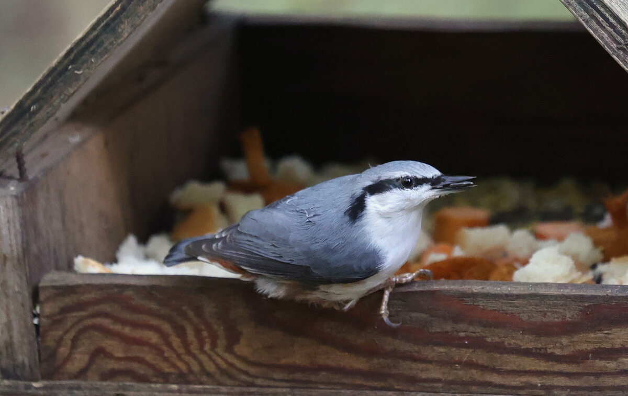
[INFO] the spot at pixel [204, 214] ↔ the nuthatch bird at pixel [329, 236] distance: 0.181 m
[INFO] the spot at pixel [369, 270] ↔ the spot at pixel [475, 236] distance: 0.154 m
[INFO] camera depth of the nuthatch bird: 0.432 m
